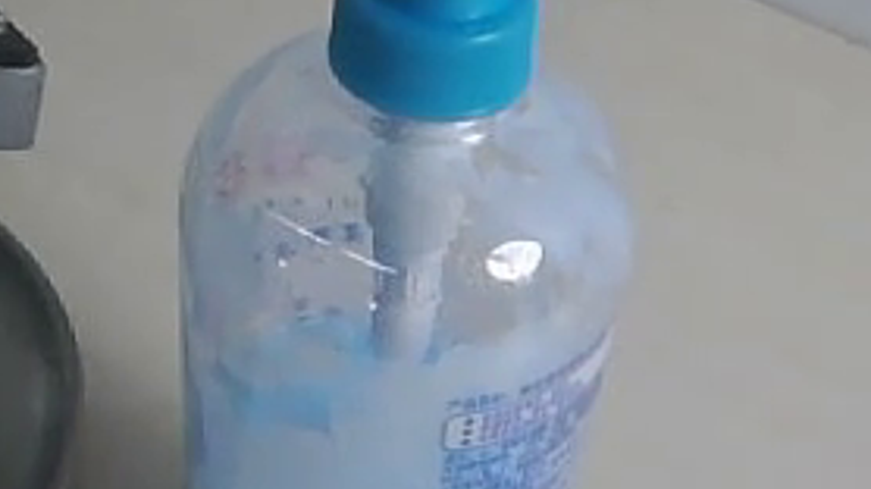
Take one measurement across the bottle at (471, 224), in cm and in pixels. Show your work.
True size ~ 8.1 cm
Edges: (183, 224), (628, 224)
Size in the image = 628 - 183 = 445 px
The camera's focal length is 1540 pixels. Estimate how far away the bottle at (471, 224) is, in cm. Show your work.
Distance = focal length * true size / size in the image = 1540 * 8.1 / 445 = 28.0 cm
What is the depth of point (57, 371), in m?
0.436
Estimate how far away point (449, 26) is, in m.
0.250
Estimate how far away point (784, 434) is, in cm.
49.2
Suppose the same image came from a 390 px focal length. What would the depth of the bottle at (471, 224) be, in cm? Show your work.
Distance = focal length * true size / size in the image = 390 * 8.1 / 445 = 7.1 cm
